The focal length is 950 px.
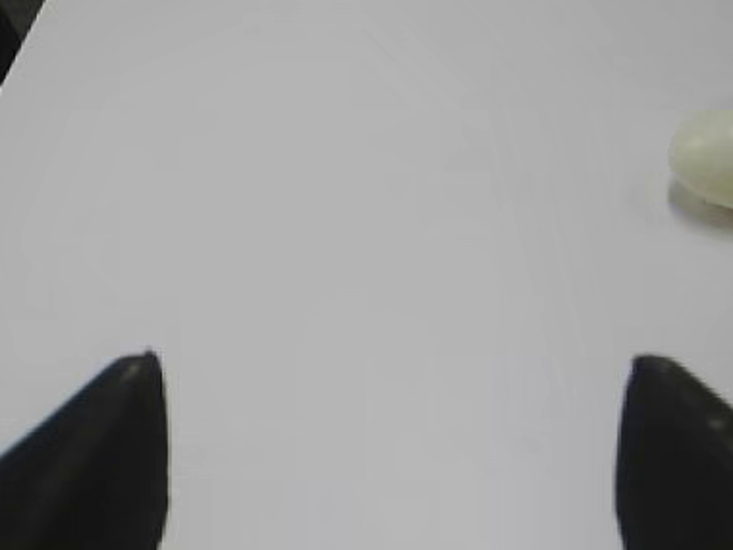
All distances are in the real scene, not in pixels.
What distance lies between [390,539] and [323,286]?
104mm

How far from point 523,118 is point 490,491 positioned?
0.172 m

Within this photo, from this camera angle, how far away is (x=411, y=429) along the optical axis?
35.3 centimetres

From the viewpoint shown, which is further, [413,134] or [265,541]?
[413,134]

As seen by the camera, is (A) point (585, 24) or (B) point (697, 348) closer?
(B) point (697, 348)

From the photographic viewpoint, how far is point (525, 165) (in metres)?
0.412

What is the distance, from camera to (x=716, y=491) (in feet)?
0.312

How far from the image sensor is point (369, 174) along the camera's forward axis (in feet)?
1.373

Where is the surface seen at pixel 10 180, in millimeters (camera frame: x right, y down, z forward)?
(-164, -44, 436)

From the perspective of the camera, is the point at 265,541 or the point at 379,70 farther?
the point at 379,70

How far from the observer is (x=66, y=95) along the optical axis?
46.4 centimetres

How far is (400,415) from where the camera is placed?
14.02 inches

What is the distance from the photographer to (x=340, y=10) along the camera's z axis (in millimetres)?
481

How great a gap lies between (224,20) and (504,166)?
0.576 ft

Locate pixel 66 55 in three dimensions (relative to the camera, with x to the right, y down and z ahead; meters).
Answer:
(-0.154, -0.113, 0.481)

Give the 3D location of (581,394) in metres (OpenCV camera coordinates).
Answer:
(0.079, 0.043, 0.354)

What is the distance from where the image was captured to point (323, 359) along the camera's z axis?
37.2 centimetres

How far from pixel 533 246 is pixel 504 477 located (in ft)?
0.319

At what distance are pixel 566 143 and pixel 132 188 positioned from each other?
19.6cm

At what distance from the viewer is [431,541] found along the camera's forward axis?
1.094 feet

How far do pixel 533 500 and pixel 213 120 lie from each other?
0.743 feet
